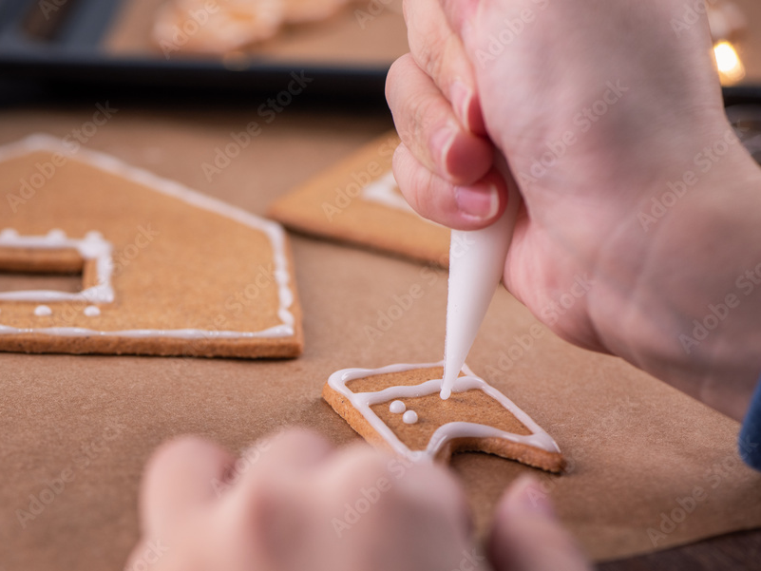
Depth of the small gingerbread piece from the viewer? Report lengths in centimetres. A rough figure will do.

roughly 32 centimeters

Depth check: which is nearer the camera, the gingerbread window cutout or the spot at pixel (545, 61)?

the spot at pixel (545, 61)

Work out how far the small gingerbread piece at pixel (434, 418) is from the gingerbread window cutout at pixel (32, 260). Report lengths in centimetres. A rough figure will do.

roughly 13 centimeters

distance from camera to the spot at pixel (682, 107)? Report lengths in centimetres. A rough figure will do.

roughly 29 centimeters

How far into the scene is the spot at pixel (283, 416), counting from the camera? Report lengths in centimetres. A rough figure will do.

roughly 33 centimeters

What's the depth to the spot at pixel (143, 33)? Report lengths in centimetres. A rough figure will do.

roughly 56 centimeters

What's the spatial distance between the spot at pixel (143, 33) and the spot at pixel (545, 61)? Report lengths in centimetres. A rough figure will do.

roughly 30 centimeters

